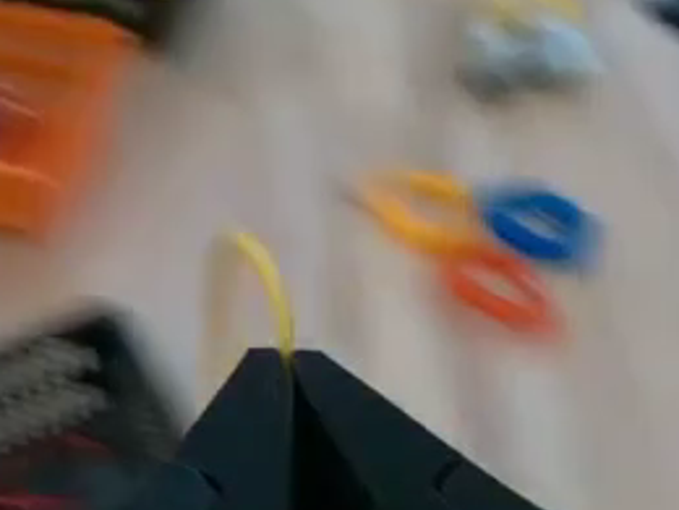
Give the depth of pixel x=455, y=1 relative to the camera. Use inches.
roughly 23.3 in
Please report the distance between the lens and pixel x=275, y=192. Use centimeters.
roughly 44.8 cm
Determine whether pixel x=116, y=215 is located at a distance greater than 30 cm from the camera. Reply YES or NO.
YES
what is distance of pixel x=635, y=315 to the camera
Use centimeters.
roughly 43.4 cm
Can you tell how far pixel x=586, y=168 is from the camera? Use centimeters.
roughly 49.5 cm
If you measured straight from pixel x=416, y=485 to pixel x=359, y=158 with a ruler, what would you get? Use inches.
roughly 16.1 in
